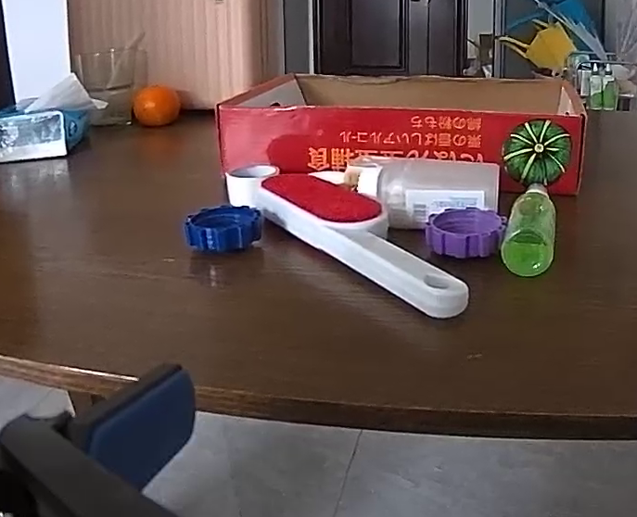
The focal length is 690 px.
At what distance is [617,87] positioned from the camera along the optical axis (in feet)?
7.019

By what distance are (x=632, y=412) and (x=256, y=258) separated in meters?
0.266

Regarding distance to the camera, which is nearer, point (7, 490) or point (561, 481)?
point (7, 490)

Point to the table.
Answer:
(606, 357)

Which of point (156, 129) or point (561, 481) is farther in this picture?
point (561, 481)

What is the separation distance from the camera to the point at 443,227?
458 millimetres

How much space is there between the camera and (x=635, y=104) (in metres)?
2.213

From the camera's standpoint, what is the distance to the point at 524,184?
1.830 ft

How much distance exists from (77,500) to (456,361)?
271mm

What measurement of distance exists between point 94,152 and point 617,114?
703 millimetres

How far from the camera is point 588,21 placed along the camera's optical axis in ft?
8.751

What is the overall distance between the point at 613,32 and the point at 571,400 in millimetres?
2946

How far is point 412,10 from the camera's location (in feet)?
16.099

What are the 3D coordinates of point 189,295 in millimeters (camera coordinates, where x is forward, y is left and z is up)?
(409, 77, -22)

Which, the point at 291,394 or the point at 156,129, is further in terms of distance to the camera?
the point at 156,129

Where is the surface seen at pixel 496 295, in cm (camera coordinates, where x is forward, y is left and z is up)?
(38.8, -10.2, -2.2)

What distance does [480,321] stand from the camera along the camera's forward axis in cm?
36.0

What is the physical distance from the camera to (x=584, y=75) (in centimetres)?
216.3
